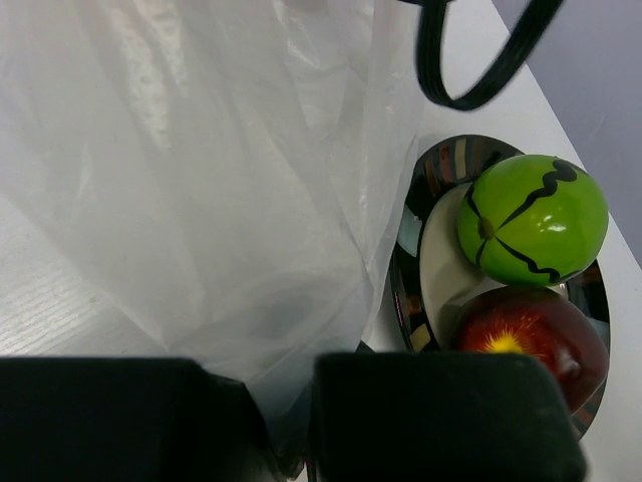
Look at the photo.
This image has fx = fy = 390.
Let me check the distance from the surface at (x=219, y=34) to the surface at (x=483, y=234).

Roughly 198 millimetres.

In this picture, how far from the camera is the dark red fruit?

Around 189 millimetres.

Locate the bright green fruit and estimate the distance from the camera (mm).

(x=532, y=221), 207 millimetres

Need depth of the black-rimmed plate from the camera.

223 millimetres.

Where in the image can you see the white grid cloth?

I can't find the white grid cloth in this picture.

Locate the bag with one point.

(x=201, y=151)

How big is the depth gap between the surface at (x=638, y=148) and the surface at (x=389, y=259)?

Close to 188 millimetres.

